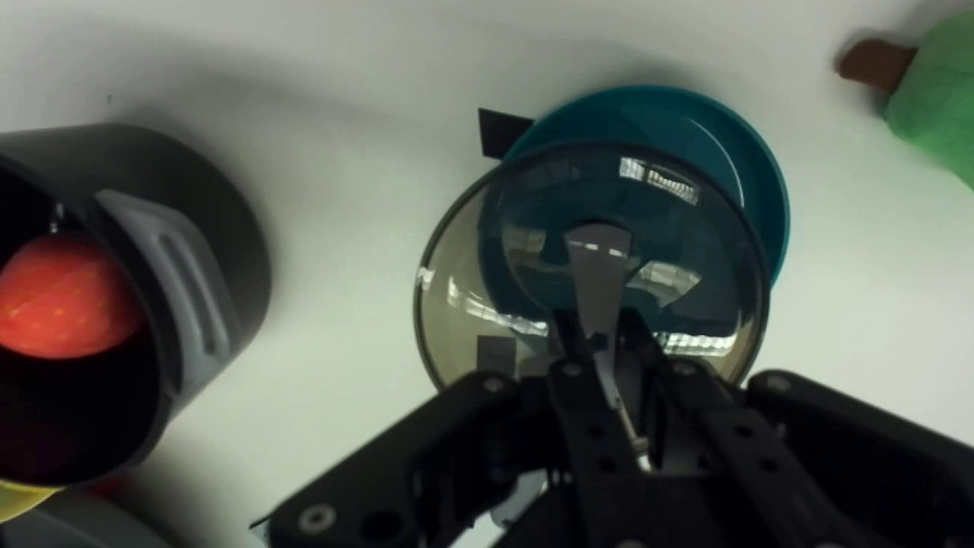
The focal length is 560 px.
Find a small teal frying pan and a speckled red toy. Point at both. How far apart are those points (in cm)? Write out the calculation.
Small teal frying pan: at (647, 114), depth: about 20.2 cm
Speckled red toy: at (69, 297), depth: about 20.3 cm
Difference across the image: about 22.0 cm
Depth difference = 20.3 - 20.2 = 0.1 cm
Total distance = sqrt(difference across the image^2 + depth difference^2) = sqrt(22.0^2 + 0.1^2) = 22.0 cm
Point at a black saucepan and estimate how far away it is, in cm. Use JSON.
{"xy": [214, 183], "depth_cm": 22.2}
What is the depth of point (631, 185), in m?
0.161
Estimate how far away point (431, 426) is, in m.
0.107
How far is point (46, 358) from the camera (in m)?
0.227
